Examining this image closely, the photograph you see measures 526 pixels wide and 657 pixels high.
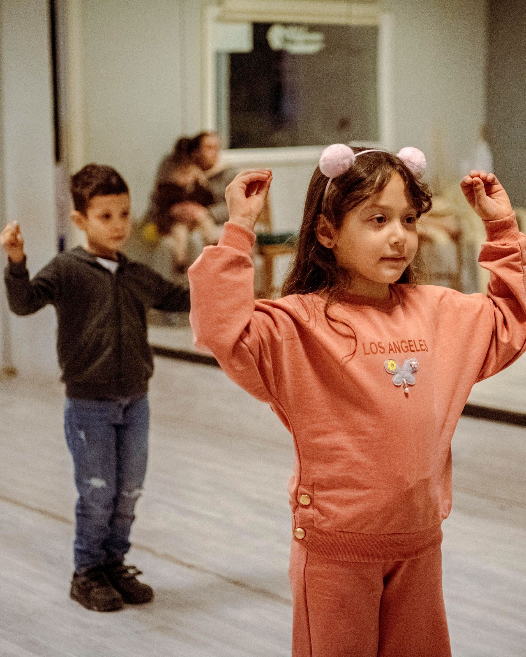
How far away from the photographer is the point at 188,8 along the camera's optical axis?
5.87 meters

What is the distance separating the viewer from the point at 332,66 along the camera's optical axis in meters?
5.34

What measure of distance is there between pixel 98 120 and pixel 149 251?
1018 millimetres

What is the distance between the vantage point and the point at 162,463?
3.79 meters

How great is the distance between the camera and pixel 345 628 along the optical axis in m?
1.51

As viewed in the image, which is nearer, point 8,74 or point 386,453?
point 386,453

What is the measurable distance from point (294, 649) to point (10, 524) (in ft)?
5.91

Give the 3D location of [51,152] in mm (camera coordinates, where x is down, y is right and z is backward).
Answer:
(-1000, -1201, -5137)

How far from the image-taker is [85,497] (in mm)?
2494

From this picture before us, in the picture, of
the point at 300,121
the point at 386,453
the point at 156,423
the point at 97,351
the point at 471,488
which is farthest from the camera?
the point at 300,121

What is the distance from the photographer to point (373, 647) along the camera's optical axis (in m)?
1.54

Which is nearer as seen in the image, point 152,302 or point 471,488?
point 152,302

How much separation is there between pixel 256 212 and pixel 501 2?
332cm

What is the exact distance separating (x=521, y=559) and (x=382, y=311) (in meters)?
1.59

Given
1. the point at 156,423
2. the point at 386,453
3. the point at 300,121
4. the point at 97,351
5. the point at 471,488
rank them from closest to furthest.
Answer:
the point at 386,453 → the point at 97,351 → the point at 471,488 → the point at 156,423 → the point at 300,121

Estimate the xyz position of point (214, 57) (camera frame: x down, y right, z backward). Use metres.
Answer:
(-1.78, -0.32, -5.91)

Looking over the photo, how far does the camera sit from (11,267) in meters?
2.37

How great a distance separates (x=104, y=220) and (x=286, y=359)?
1168mm

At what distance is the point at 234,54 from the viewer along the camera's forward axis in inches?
230

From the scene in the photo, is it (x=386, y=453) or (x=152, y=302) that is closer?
(x=386, y=453)

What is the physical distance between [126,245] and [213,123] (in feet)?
3.42

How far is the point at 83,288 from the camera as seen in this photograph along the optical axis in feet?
8.23

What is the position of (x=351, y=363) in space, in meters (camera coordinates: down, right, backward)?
(0.06, 0.15, -1.50)
